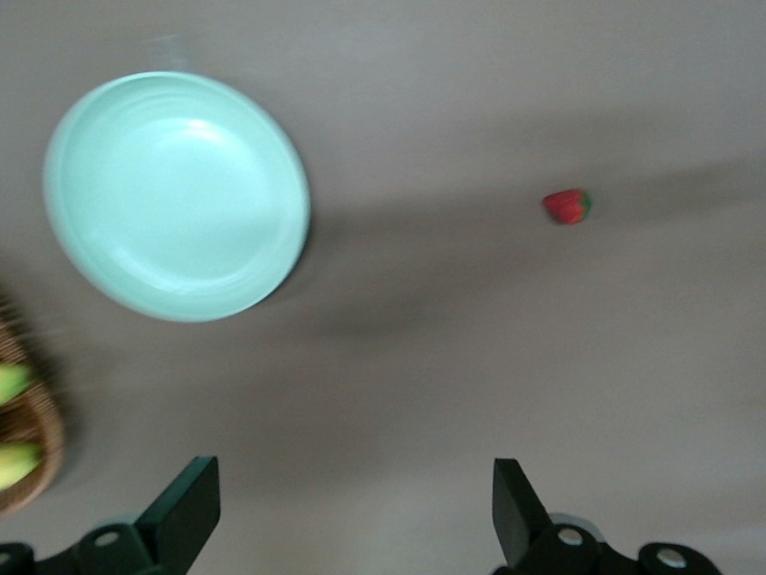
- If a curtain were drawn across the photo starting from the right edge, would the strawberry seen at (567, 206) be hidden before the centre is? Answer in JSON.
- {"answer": "yes"}
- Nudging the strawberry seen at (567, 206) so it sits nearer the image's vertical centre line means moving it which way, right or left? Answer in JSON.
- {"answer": "left"}
